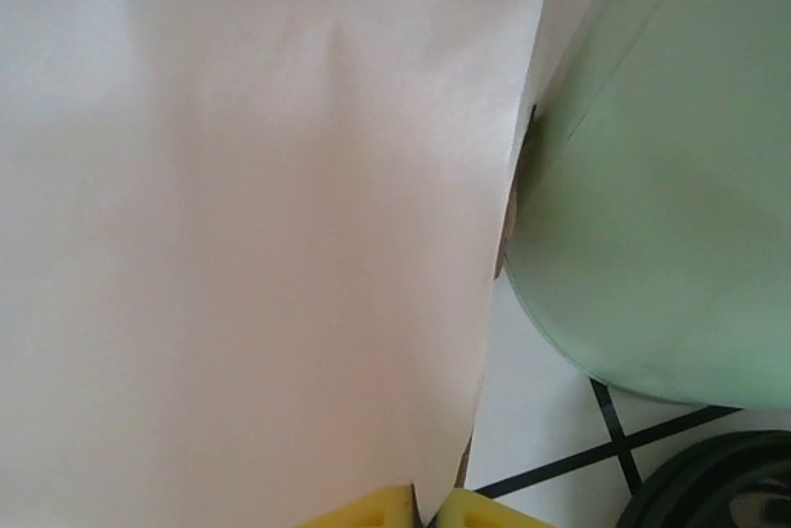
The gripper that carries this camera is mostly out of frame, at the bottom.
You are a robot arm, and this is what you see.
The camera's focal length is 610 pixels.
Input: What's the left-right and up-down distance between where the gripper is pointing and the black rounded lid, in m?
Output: Right: 0.089 m, then down: 0.044 m
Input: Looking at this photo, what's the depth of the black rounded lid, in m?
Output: 0.148 m
